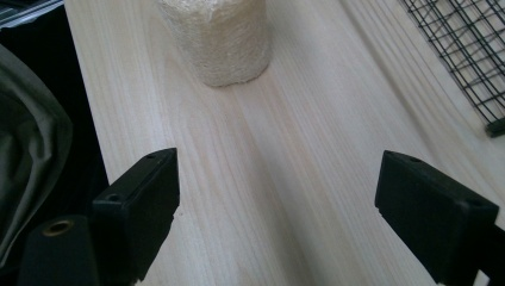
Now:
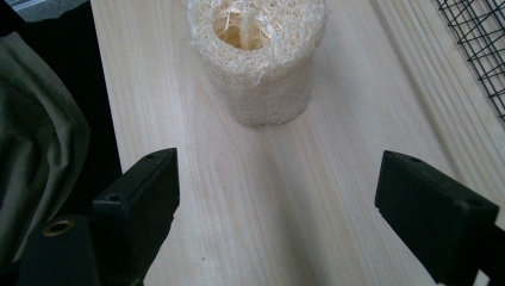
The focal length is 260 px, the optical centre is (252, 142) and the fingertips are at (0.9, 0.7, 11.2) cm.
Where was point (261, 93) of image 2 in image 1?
[218, 40]
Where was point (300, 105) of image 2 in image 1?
[262, 62]
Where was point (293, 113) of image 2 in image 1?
[256, 70]
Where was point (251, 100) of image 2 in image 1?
[212, 50]
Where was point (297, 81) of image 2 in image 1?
[251, 29]
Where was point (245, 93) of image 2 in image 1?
[204, 39]
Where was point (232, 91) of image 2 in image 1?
[192, 39]
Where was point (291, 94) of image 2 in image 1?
[249, 46]
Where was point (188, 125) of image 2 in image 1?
[160, 93]
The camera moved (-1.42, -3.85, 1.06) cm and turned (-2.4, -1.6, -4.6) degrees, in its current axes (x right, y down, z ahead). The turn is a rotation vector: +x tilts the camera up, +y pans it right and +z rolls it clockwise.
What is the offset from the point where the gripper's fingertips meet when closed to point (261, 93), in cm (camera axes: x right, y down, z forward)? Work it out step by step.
Match in image 1: (218, 40)
Lens distortion: small
Without the rotation = (218, 40) rotated by (2.4, 1.6, 4.6) degrees = (234, 25)
Disparity in y = 25 − 93 = -68 px
Pixels from centre = 25 − 142 = -117 px
Depth = (focal length × move down − pixels from centre × move ahead) ÷ disparity = (260 × (-3.85) − (-117) × 1.06) ÷ (-68) = (-1001 − (-124.02)) ÷ (-68) = -876.98 ÷ (-68) = 12.9 cm
Right of the camera = (x − centre x) × depth ÷ focal length = (261 − 252) × 12.9 ÷ 260 = 0.4 cm
Down from the camera = (y − centre y) × depth ÷ focal length = (93 − 142) × 12.9 ÷ 260 = -2.4 cm
Offset = (right, down, depth) − fingertips = (0.4, -2.4, 12.9) − (0.9, 0.7, 11.2) = (-0.5, -3.1, 1.7) cm
Would the fingertips close on that exact spot? no
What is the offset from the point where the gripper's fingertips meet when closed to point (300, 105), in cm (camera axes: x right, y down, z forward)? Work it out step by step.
Match in image 1: (262, 62)
Lens distortion: small
Without the rotation = (262, 62) rotated by (2.4, 1.6, 4.6) degrees = (276, 51)
Disparity in y = 51 − 105 = -54 px
Pixels from centre = 51 − 142 = -91 px
Depth = (focal length × move down − pixels from centre × move ahead) ÷ disparity = (260 × (-3.85) − (-91) × 1.06) ÷ (-54) = (-1001 − (-96.46)) ÷ (-54) = -904.54 ÷ (-54) = 16.8 cm
Right of the camera = (x − centre x) × depth ÷ focal length = (300 − 252) × 16.8 ÷ 260 = 3.1 cm
Down from the camera = (y − centre y) × depth ÷ focal length = (105 − 142) × 16.8 ÷ 260 = -2.4 cm
Offset = (right, down, depth) − fingertips = (3.1, -2.4, 16.8) − (0.9, 0.7, 11.2) = (2.2, -3.1, 5.6) cm
Would the fingertips close on that exact spot? no
